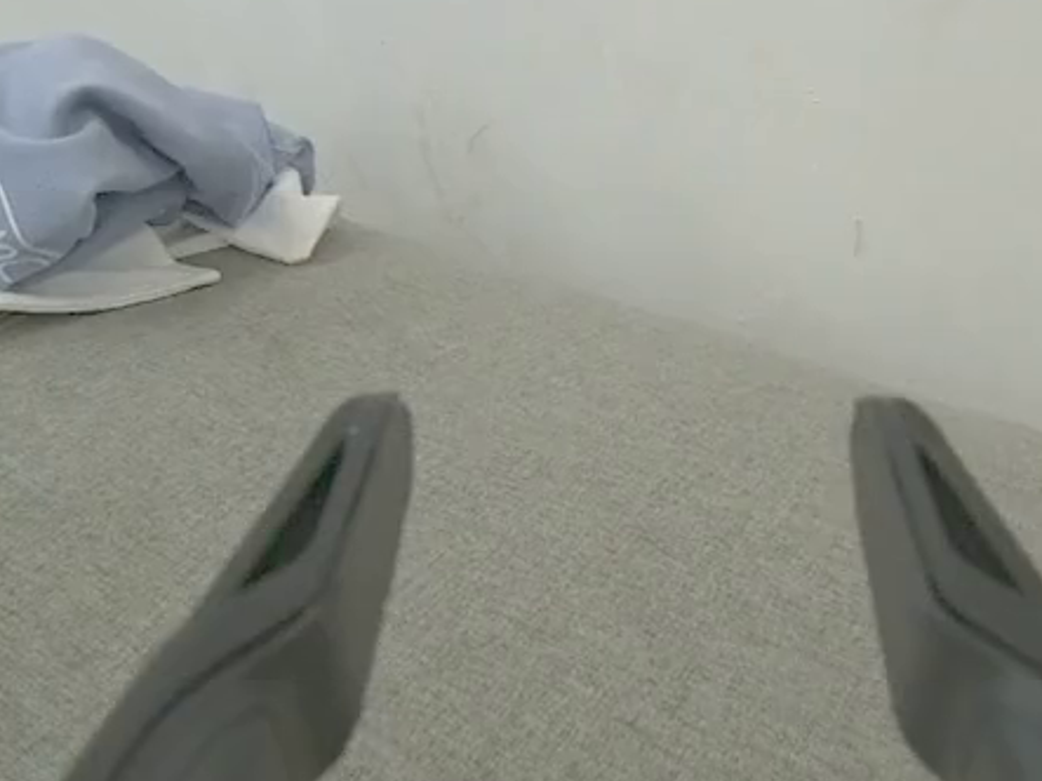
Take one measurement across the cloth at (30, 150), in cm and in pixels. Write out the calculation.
Physical size: about 9.2 cm
Opposite edges: (25, 283), (35, 41)
Size in pixels = sqrt((35 - 25)^2 + (283 - 41)^2) = 242 px
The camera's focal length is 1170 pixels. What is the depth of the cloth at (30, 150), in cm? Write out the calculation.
Depth = focal length * physical size / size in pixels = 1170 * 9.2 / 242 = 44.5 cm
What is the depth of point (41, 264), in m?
0.42
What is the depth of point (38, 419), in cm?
37.3
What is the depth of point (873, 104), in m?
0.52
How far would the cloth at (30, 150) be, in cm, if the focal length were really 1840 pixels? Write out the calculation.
Depth = focal length * physical size / size in pixels = 1840 * 9.2 / 242 = 70.0 cm
